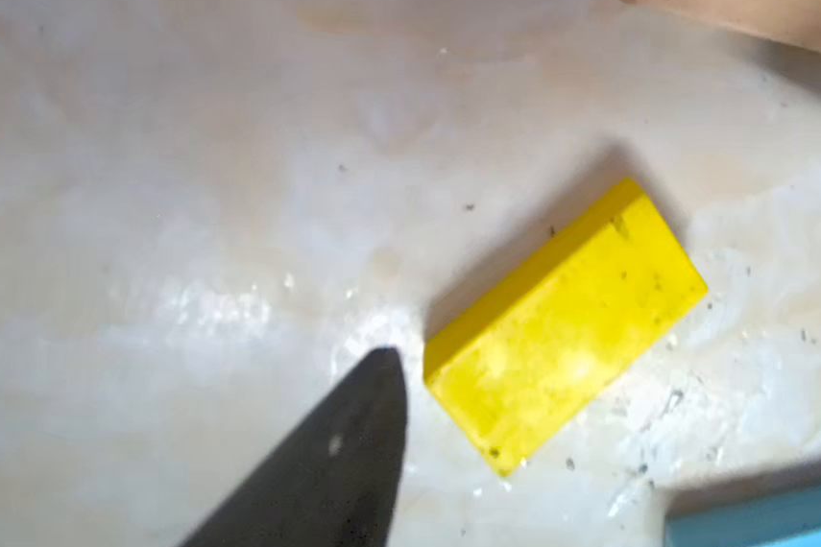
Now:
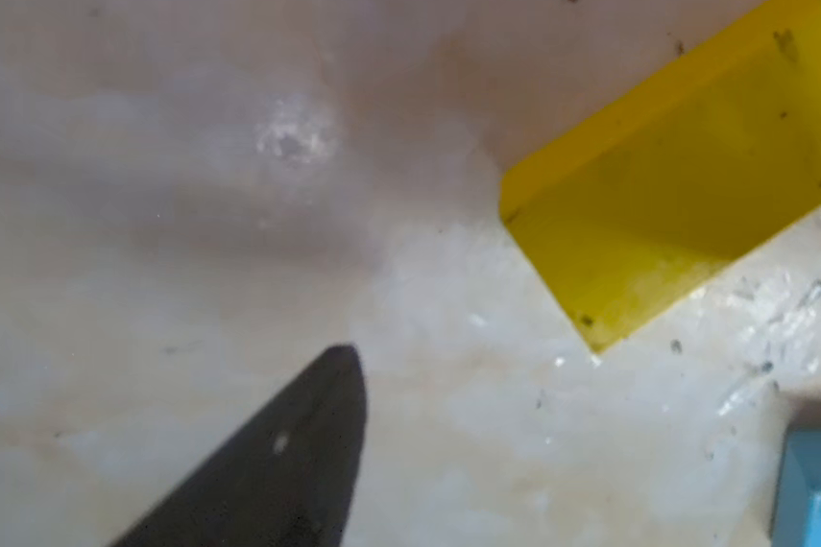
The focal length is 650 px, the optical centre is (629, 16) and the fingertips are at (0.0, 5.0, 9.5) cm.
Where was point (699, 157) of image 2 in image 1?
[567, 314]
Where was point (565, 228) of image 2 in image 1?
[473, 380]
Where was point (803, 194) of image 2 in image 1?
[647, 329]
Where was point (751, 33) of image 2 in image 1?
[600, 215]
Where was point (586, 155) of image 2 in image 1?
[485, 324]
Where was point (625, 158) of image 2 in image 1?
[516, 319]
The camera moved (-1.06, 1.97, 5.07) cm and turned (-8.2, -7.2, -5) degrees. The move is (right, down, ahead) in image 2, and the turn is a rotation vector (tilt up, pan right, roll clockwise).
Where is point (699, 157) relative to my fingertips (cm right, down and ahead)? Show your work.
In image 1: (567, 314)
Lens distortion: small
Without the rotation = (567, 314) rotated by (8.2, 7.2, 5) degrees = (630, 204)
Disparity in x = 630 - 699 = -69 px
Pixels from centre = 630 - 629 = 1 px
Depth = (focal length * move right - pixels from centre * move ahead) / disparity = (650 * (-1.06) - 1 * 5.07) / (-69) = (-689 - 5.07) / (-69) = -694.07 / (-69) = 10.1 cm
Right of the camera: about 1.1 cm
Down from the camera: about 2.0 cm
From the fingertips = (right, down, depth) - fingertips = (1.1, 2.0, 10.1) - (0.0, 5.0, 9.5) = (1.1, -3.0, 0.6) cm
Would the fingertips close on that exact spot? no
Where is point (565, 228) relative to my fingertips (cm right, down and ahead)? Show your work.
In image 1: (473, 380)
Lens distortion: small
Without the rotation = (473, 380) rotated by (8.2, 7.2, 5) degrees = (540, 249)
Disparity in x = 540 - 565 = -25 px
Pixels from centre = 540 - 629 = -89 px
Depth = (focal length * move right - pixels from centre * move ahead) / disparity = (650 * (-1.06) - (-89) * 5.07) / (-25) = (-689 - (-451.23)) / (-25) = -237.77 / (-25) = 9.5 cm
Right of the camera: about -0.9 cm
Down from the camera: about 2.9 cm
From the fingertips = (right, down, depth) - fingertips = (-0.9, 2.9, 9.5) - (0.0, 5.0, 9.5) = (-0.9, -2.1, 0.0) cm
Would the fingertips close on that exact spot? no
